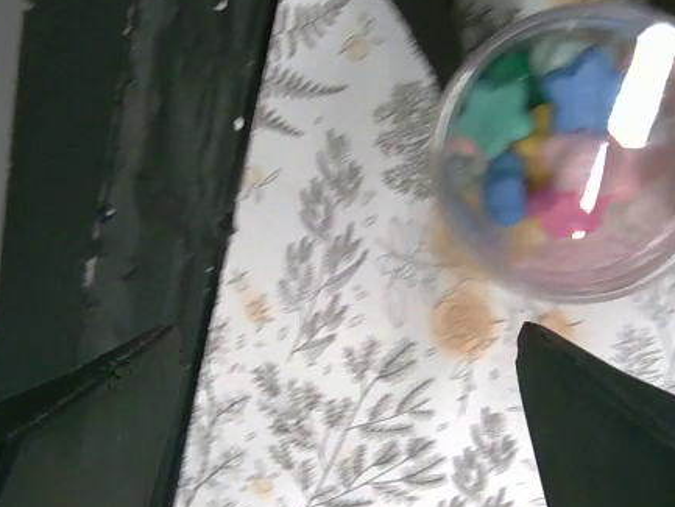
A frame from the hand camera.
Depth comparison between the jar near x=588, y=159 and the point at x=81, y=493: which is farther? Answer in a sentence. The farther one is the jar near x=588, y=159.
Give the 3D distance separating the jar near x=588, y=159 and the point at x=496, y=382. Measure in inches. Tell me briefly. 5.4 in
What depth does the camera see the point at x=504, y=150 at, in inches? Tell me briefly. Around 7.3 in.
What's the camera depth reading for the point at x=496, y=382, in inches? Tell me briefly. Around 10.8 in.
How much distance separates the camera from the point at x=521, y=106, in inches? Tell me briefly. Roughly 7.0 in.
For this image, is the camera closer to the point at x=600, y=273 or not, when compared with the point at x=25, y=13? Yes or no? Yes
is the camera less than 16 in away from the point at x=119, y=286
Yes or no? Yes
